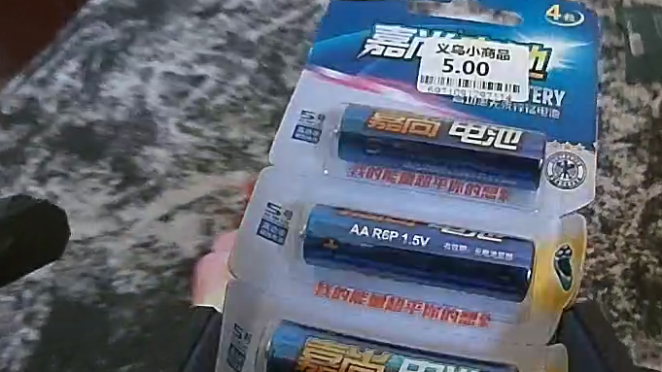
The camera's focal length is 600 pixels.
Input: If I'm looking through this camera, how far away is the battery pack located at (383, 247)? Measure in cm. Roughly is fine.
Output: It's roughly 12 cm from the lens.
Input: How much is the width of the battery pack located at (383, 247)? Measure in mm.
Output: I'd estimate 12 mm.
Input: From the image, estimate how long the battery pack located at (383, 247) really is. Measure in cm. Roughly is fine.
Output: Somewhere around 5 cm.
